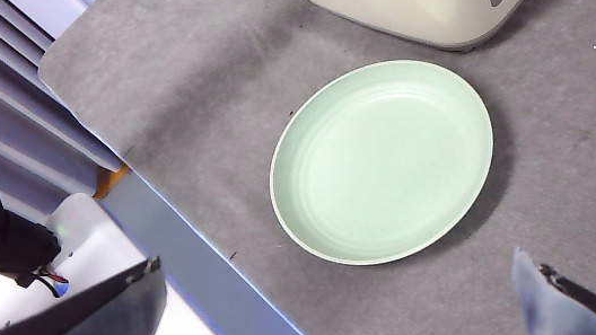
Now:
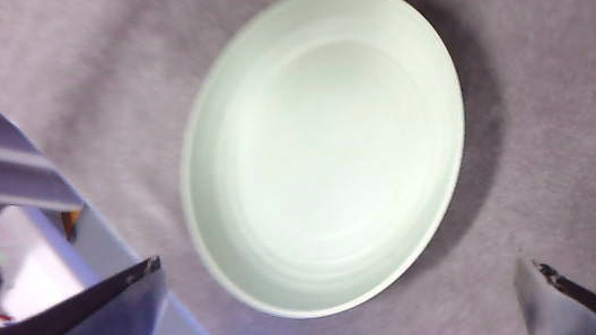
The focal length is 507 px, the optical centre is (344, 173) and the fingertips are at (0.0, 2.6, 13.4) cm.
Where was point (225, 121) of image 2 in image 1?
[305, 139]
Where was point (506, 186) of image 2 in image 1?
[513, 195]
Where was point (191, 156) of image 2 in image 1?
[277, 159]
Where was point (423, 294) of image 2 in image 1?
[449, 261]
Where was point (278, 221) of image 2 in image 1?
[338, 211]
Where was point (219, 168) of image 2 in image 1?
[296, 171]
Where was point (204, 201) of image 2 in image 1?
[282, 191]
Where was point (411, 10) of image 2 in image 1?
[462, 81]
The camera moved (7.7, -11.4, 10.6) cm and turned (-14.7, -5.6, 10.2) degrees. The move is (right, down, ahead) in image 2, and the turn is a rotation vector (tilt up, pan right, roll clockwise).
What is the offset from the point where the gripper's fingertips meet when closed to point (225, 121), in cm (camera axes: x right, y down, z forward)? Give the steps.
Match in image 1: (305, 139)
Lens distortion: small
With the camera's turn undone = (305, 139) rotated by (14.7, 5.6, -10.2) degrees = (336, 7)
Disparity in y = 7 - 121 = -114 px
Pixels from centre = 7 - 173 = -166 px
Depth = (focal length * move down - pixels from centre * move ahead) / disparity = (507 * (-11.4) - (-166) * 10.6) / (-114) = (-5779.8 - (-1759.6)) / (-114) = -4020.2 / (-114) = 35.3 cm
Right of the camera = (x - centre x) * depth / focal length = (225 - 344) * 35.3 / 507 = -8.3 cm
Down from the camera = (y - centre y) * depth / focal length = (121 - 173) * 35.3 / 507 = -3.6 cm
From the fingertips = (right, down, depth) - fingertips = (-8.3, -3.6, 35.3) - (0.0, 2.6, 13.4) = (-8.3, -6.2, 21.9) cm
If I closed now, would that point be between the fingertips? no
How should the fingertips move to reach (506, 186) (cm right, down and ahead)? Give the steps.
Match in image 1: (513, 195)
Lens distortion: small
With the camera's turn undone = (513, 195) rotated by (14.7, 5.6, -10.2) degrees = (566, 24)
Disparity in y = 24 - 186 = -162 px
Pixels from centre = 24 - 173 = -149 px
Depth = (focal length * move down - pixels from centre * move ahead) / disparity = (507 * (-11.4) - (-149) * 10.6) / (-162) = (-5779.8 - (-1579.4)) / (-162) = -4200.4 / (-162) = 25.9 cm
Right of the camera = (x - centre x) * depth / focal length = (506 - 344) * 25.9 / 507 = 8.3 cm
Down from the camera = (y - centre y) * depth / focal length = (186 - 173) * 25.9 / 507 = 0.7 cm
From the fingertips = (right, down, depth) - fingertips = (8.3, 0.7, 25.9) - (0.0, 2.6, 13.4) = (8.3, -1.9, 12.5) cm
If I closed now, would that point be between the fingertips? no
